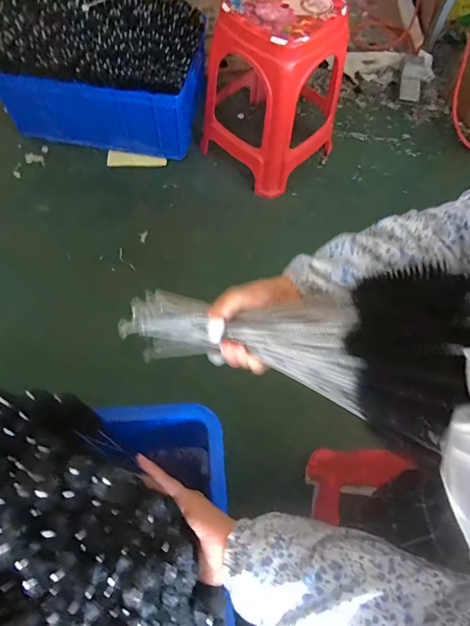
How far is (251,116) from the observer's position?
146.7cm

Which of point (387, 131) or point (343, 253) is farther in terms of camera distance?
point (387, 131)

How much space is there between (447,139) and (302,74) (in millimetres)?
713

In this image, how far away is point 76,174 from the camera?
1.374 metres

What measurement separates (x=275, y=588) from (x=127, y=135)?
1357 millimetres

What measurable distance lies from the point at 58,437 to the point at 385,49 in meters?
1.732

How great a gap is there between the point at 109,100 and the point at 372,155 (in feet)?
2.786

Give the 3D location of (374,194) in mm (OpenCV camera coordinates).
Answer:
(455, -385, 1341)

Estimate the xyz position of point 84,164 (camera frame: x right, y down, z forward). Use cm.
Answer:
(-51.3, -50.3, 138.6)

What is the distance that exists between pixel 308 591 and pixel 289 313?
8.61 inches

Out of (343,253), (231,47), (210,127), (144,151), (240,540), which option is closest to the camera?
(240,540)

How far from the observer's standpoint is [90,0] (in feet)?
4.017

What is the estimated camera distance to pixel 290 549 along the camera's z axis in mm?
306

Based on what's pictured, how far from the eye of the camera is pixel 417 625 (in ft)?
0.832

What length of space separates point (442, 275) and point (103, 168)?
50.75 inches

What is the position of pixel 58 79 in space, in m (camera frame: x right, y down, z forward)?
(-0.500, -0.662, 1.164)

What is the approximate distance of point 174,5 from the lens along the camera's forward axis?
47.33 inches

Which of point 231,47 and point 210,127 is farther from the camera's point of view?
point 210,127

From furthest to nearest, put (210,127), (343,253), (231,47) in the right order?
(210,127) → (231,47) → (343,253)

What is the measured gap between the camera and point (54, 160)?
138.5cm

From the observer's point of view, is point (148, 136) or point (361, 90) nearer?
point (148, 136)

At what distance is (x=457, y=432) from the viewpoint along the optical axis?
0.201 m

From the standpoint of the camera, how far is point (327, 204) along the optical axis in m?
1.319
